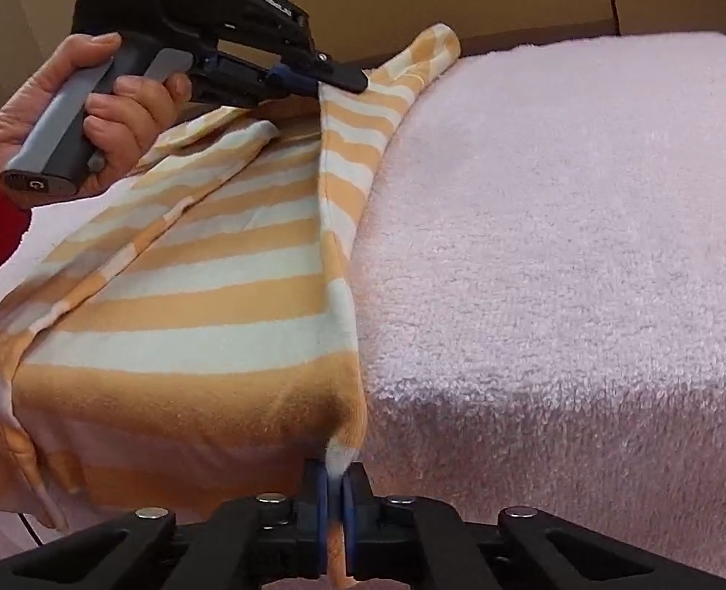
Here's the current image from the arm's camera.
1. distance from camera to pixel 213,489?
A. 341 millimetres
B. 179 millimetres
B
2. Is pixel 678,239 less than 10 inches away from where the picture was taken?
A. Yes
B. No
A
